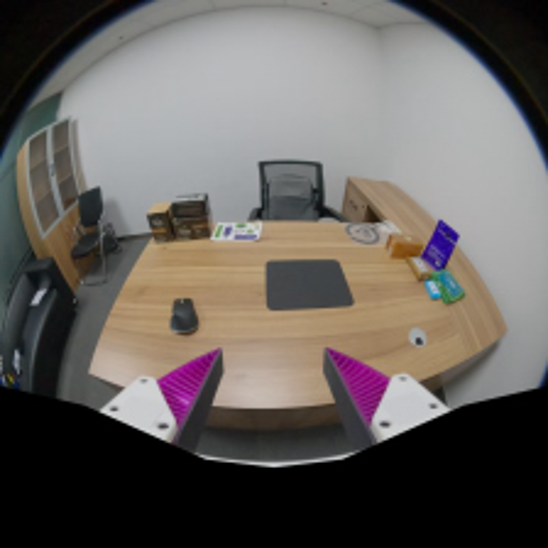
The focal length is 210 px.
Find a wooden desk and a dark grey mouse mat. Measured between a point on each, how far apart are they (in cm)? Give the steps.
Wooden desk: at (245, 331), depth: about 53.1 cm
Dark grey mouse mat: at (307, 285), depth: about 64.9 cm
Difference in the image plane: about 20.6 cm
Depth difference = 64.9 - 53.1 = 11.8 cm
Total distance = sqrt(difference in the image plane^2 + depth difference^2) = sqrt(20.6^2 + 11.8^2) = 23.7 cm
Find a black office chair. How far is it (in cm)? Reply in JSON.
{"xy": [292, 187], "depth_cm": 121.3}
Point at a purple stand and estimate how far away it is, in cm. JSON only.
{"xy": [441, 243], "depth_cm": 67.2}
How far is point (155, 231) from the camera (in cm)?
76.6
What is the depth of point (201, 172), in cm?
174.7
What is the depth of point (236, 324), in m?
0.545
